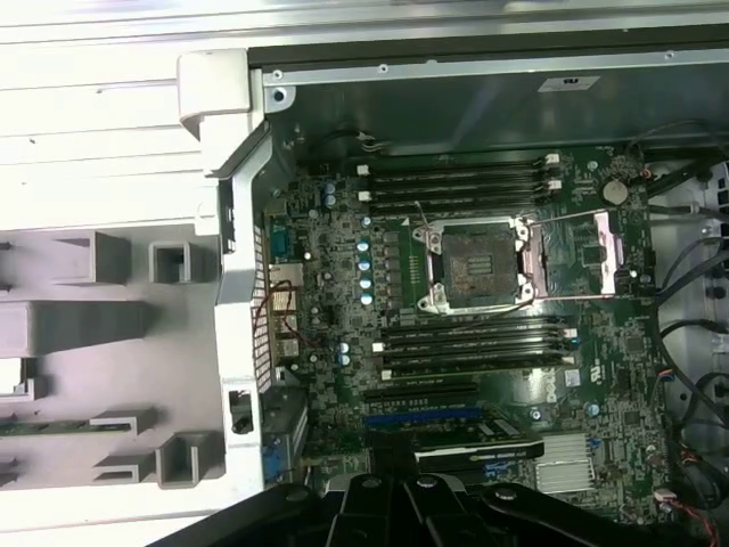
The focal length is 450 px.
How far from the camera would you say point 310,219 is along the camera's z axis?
0.360 meters

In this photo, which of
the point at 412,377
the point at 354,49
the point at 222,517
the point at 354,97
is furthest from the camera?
the point at 412,377

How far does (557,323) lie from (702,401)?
138 millimetres

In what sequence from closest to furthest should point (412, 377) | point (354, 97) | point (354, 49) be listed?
point (354, 49), point (354, 97), point (412, 377)

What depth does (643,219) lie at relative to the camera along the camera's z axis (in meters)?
0.365

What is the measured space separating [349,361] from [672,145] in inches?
12.83

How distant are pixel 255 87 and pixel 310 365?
214mm

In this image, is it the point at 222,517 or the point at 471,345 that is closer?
the point at 222,517

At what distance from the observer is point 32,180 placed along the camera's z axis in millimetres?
375

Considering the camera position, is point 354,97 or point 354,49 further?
point 354,97

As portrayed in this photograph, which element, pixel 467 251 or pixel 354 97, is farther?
pixel 467 251

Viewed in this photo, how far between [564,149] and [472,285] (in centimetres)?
13.5

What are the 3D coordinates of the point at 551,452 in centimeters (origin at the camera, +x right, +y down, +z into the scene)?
(14.8, 13.5, 35.1)

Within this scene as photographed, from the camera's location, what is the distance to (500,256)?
1.177ft

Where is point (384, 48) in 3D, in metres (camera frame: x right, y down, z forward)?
(0.010, -0.109, 0.211)

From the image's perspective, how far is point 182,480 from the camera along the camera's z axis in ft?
1.080

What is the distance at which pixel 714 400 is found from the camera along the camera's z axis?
377 mm

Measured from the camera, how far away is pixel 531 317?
359 mm

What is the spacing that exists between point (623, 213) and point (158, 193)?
1.260 feet

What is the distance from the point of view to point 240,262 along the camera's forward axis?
222 mm

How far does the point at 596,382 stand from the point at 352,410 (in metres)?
0.197

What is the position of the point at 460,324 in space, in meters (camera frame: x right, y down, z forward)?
(0.078, 0.035, 0.358)

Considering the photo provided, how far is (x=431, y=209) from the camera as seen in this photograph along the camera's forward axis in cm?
36.1
